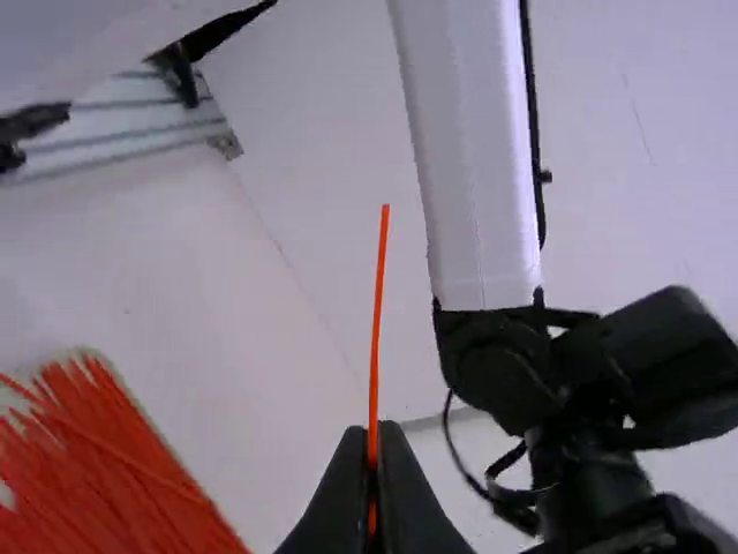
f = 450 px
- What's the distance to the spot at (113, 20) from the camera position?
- 22.5cm
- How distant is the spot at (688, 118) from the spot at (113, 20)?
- 67.4cm
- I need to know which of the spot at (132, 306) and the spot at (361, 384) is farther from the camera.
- The spot at (361, 384)
